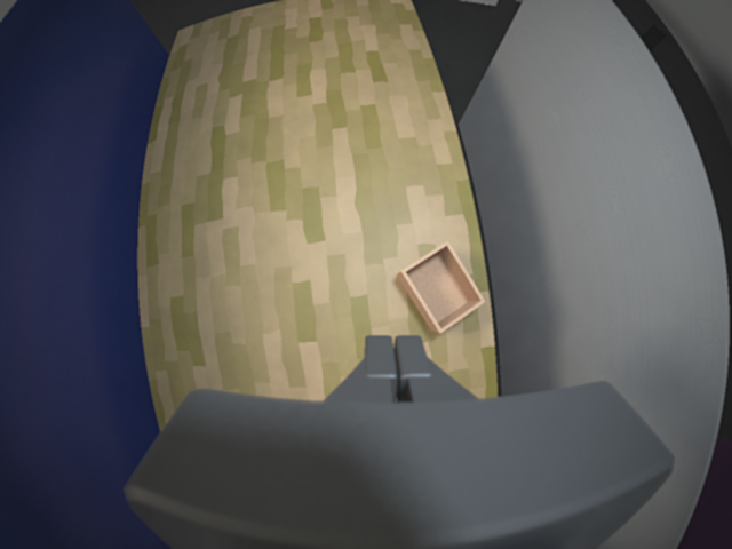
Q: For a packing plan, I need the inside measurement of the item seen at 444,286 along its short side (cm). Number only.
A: 7
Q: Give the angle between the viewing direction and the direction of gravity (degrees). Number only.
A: 5
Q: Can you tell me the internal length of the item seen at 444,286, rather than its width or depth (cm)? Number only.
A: 9
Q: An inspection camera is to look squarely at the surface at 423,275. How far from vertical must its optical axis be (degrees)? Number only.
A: 0
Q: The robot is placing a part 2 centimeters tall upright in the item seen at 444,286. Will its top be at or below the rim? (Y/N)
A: Y
